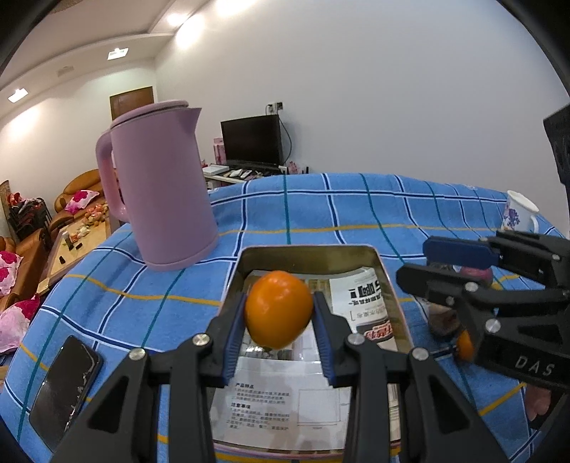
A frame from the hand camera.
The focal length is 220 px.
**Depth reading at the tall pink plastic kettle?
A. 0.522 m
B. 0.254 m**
B. 0.254 m

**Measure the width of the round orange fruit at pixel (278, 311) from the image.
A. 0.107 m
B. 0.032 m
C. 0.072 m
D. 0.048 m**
B. 0.032 m

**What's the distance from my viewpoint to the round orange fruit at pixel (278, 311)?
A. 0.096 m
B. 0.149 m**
A. 0.096 m

